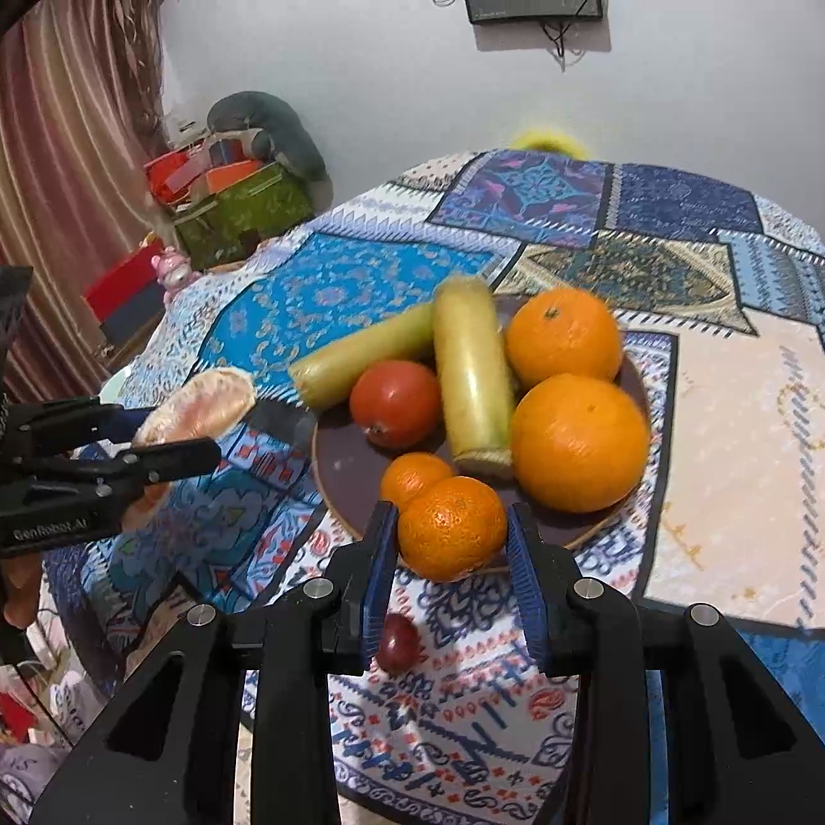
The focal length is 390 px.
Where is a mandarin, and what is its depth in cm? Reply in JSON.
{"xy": [452, 528], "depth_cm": 10.7}
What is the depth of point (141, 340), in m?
0.805
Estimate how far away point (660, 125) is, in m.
0.814
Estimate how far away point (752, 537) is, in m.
0.156
